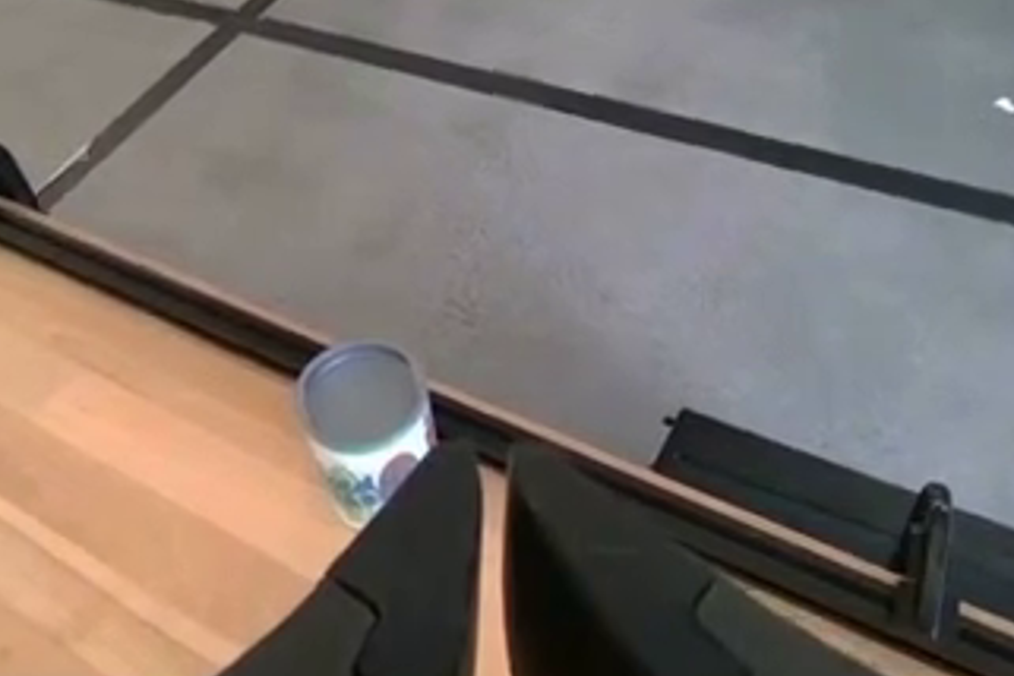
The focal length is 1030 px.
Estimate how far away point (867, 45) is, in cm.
207.5
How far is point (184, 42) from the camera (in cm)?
242.4
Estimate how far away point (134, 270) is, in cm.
67.3
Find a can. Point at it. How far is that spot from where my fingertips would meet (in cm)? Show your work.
Where the fingertips would meet: pixel (490, 493), depth ≈ 10.9 cm
Can: pixel (361, 393), depth ≈ 49.8 cm
Forward = object depth - fingertip depth = 49.8 - 10.9 = 38.9 cm
Right of the fingertips ≈ -2.5 cm
Down from the fingertips ≈ 1.8 cm
Distance = √(forward² + right² + down²) = √(38.9² + (-2.5)² + 1.8²) = 39.0 cm
